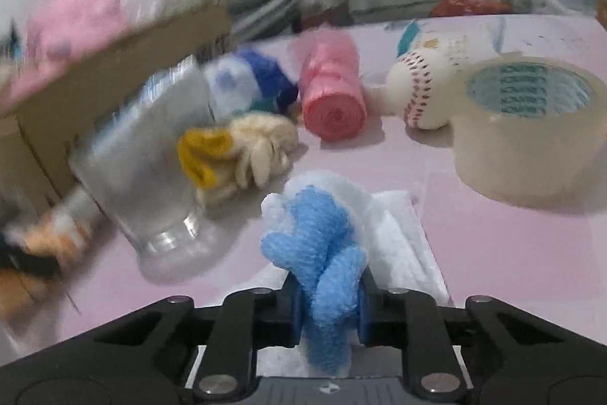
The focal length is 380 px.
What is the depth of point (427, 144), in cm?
24.6
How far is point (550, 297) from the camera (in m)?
0.134
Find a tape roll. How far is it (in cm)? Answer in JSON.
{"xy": [530, 128], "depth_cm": 16.4}
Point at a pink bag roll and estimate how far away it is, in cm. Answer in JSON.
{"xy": [333, 90], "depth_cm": 26.0}
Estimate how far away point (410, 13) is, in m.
2.404
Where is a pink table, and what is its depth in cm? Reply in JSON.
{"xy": [510, 242], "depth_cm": 16.3}
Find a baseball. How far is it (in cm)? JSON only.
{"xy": [421, 90], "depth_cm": 23.0}
